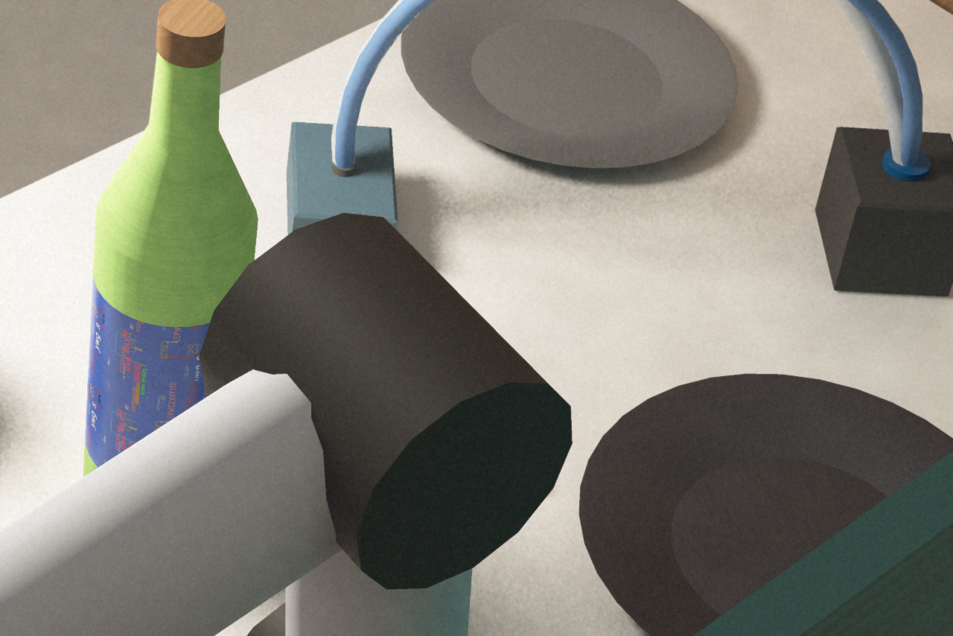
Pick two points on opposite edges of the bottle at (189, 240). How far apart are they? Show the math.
Actual size ≈ 7.5 cm
Edges: (94, 236), (256, 244)
Apparent size = sqrt((256 - 94)^2 + (244 - 236)^2) = 162 px
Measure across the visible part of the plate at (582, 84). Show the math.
Actual size ≈ 20.4 cm
Edges: (412, 84), (737, 84)
Apparent size = 737 - 412 = 325 px
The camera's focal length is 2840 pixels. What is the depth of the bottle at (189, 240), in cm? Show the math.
Distance from the camera = focal length * actual size / apparent size = 2840 * 7.5 / 162 = 131.5 cm
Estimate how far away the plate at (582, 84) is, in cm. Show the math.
Distance from the camera = focal length * actual size / apparent size = 2840 * 20.4 / 325 = 178.3 cm
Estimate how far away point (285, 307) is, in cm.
100.0
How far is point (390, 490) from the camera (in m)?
0.969
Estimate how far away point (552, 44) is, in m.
1.789
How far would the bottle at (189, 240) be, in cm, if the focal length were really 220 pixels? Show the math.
Distance from the camera = focal length * actual size / apparent size = 220 * 7.5 / 162 = 10.2 cm
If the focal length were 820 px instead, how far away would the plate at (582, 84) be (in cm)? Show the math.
Distance from the camera = focal length * actual size / apparent size = 820 * 20.4 / 325 = 51.5 cm
